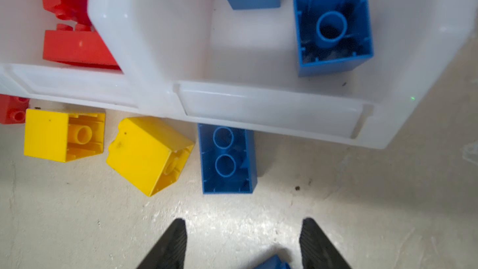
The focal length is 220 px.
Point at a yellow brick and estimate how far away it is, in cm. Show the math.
Pixel: (149, 150)
Opposite edges: (118, 133), (179, 175)
Span in pixels = sqrt((179 - 118)^2 + (175 - 133)^2) = 74 px
Physical span: about 5.0 cm
Depth = focal length * physical span / span in pixels = 220 * 5.0 / 74 = 14.9 cm
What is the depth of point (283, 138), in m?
0.151
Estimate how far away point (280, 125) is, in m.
0.115
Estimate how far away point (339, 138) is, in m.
0.109
